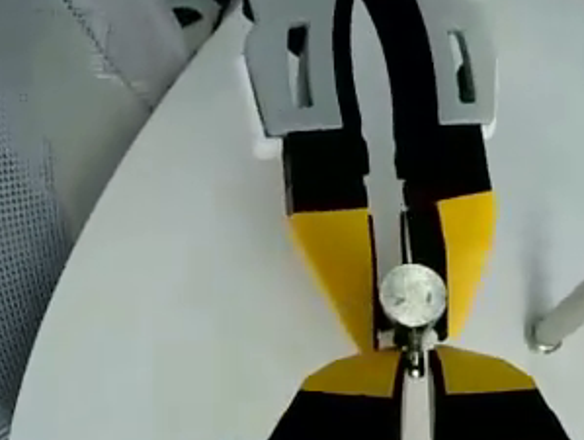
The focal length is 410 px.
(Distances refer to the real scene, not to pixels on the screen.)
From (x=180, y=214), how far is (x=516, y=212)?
0.569ft

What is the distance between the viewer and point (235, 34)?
0.983ft

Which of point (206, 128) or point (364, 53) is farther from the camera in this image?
point (364, 53)

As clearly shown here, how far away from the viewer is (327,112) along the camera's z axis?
109mm

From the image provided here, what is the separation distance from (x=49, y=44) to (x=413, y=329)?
0.248 meters

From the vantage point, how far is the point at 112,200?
21.4 cm

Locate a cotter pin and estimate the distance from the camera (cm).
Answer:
[411,354], 10.9 cm

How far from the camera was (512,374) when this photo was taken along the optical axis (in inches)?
3.25

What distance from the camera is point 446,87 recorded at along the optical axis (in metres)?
0.116

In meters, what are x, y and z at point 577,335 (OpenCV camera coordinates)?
(0.126, 0.058, 0.153)

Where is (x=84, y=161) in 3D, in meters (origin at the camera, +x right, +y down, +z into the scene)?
(-0.132, -0.031, 0.236)

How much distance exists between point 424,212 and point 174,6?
67.4 centimetres

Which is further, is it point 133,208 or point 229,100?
point 229,100

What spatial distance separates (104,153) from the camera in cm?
24.5

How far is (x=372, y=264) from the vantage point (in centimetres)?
11.1

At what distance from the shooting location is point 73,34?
217mm

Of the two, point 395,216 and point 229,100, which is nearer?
point 395,216

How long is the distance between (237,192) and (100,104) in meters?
0.117
